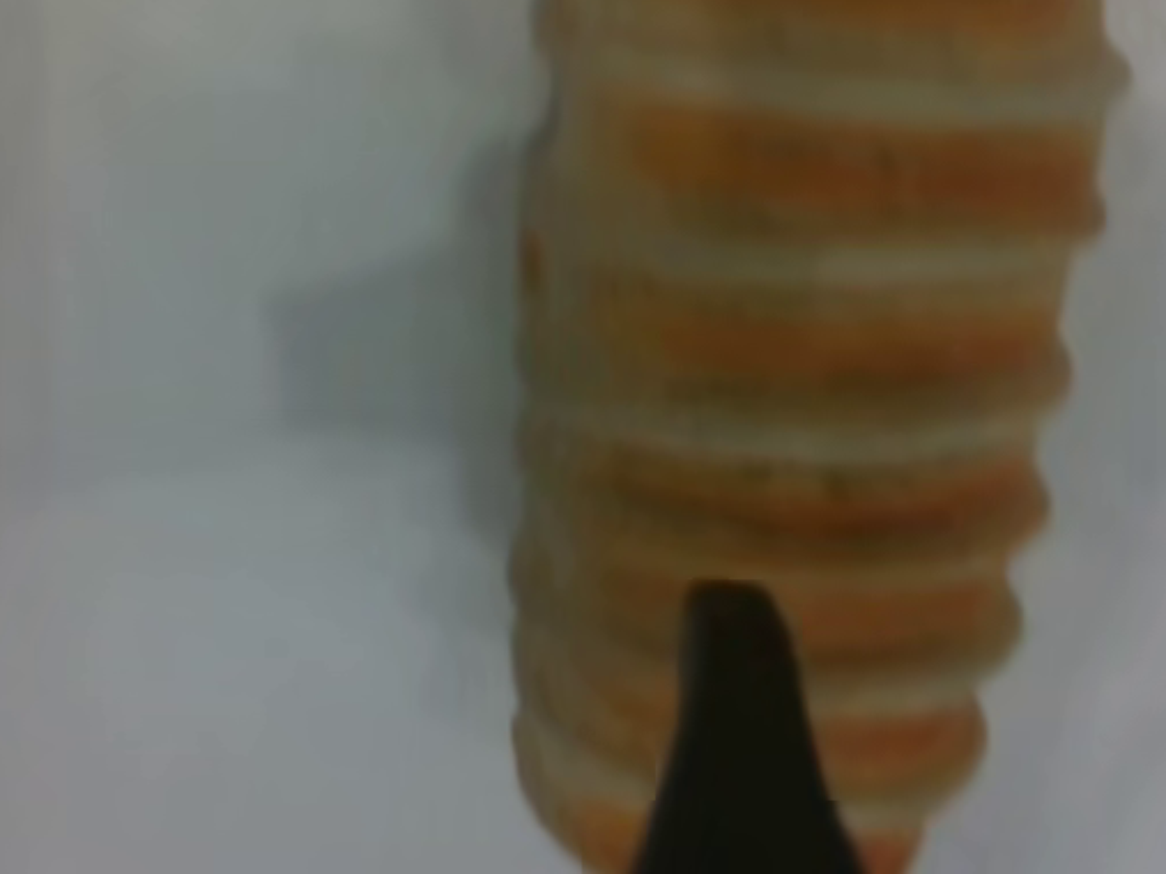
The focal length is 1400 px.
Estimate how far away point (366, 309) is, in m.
0.188
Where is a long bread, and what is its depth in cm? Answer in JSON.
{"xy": [819, 300], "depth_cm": 14.7}
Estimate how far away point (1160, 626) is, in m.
0.217
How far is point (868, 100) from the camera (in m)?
0.144
